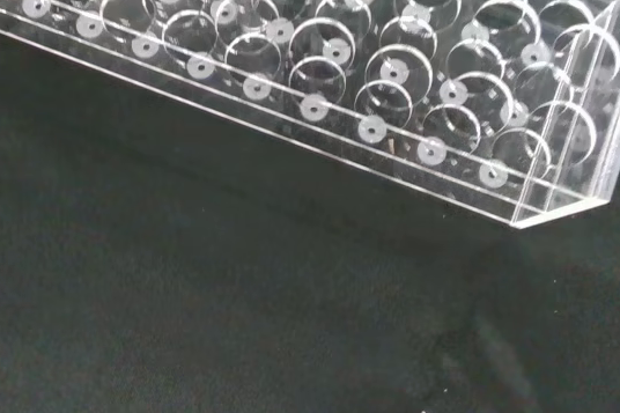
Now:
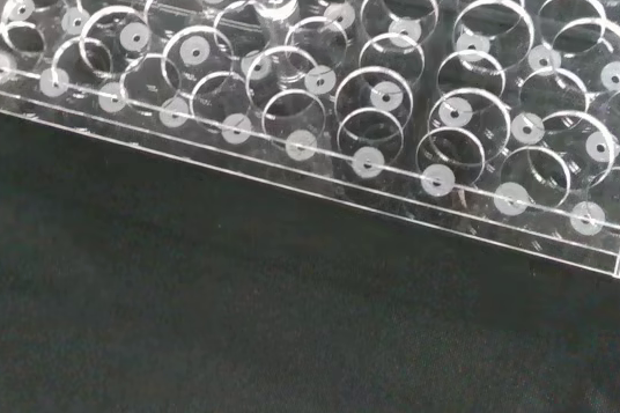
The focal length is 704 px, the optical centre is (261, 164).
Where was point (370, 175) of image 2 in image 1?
[315, 118]
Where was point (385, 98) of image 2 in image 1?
[335, 54]
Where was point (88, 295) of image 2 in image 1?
[52, 199]
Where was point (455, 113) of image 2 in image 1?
[393, 73]
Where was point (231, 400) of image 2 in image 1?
[173, 300]
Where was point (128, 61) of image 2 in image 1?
out of view
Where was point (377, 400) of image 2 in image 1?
[299, 310]
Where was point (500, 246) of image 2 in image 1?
[418, 191]
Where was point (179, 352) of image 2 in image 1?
[131, 255]
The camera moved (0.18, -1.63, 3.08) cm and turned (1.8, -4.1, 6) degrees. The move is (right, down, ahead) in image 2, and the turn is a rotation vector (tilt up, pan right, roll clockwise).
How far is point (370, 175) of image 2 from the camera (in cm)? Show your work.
Same point in image 1: (315, 118)
Lens distortion: small
Without the rotation = (315, 118) rotated by (-1.8, 4.1, -6) degrees = (362, 132)
Disparity in y = 132 - 175 = -43 px
Pixels from centre = 132 - 164 = -32 px
Depth = (focal length * move down - pixels from centre * move ahead) / disparity = (704 * (-1.63) - (-32) * 3.08) / (-43) = (-1147.52 - (-98.56)) / (-43) = -1048.96 / (-43) = 24.4 cm
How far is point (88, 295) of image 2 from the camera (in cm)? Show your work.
Same point in image 1: (52, 199)
Lens distortion: small
Without the rotation = (52, 199) rotated by (-1.8, 4.1, -6) degrees = (111, 239)
Disparity in y = 239 - 295 = -56 px
Pixels from centre = 239 - 164 = 75 px
Depth = (focal length * move down - pixels from centre * move ahead) / disparity = (704 * (-1.63) - 75 * 3.08) / (-56) = (-1147.52 - 231) / (-56) = -1378.52 / (-56) = 24.6 cm
